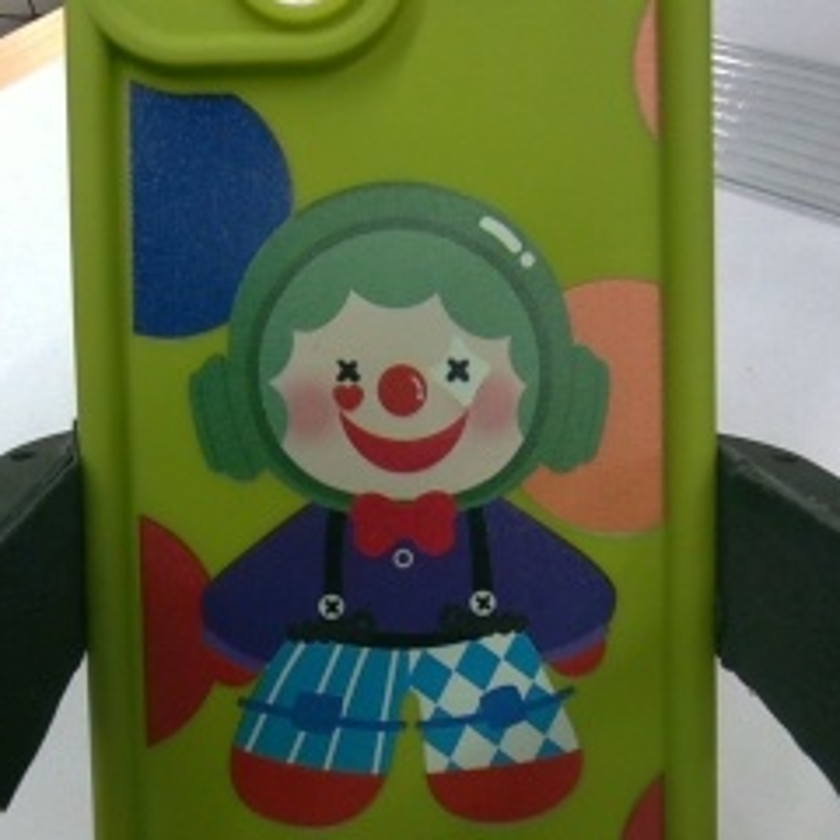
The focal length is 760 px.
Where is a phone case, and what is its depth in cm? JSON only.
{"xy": [393, 180], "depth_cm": 8.0}
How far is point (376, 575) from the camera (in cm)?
8.3
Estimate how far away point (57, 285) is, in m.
0.266
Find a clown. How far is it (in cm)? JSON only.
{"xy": [404, 383], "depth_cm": 8.1}
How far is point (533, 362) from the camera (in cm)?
8.1
